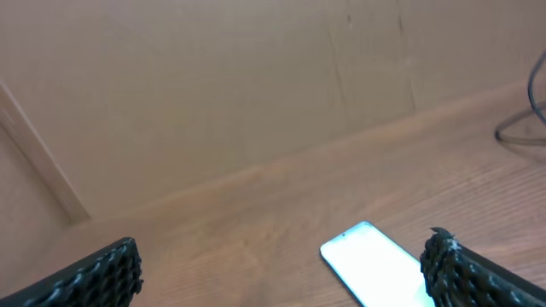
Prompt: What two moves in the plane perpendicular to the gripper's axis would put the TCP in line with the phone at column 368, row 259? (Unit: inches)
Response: 4.2 in to the right; 6.6 in down

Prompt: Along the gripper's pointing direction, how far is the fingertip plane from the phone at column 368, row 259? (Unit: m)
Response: about 0.153 m

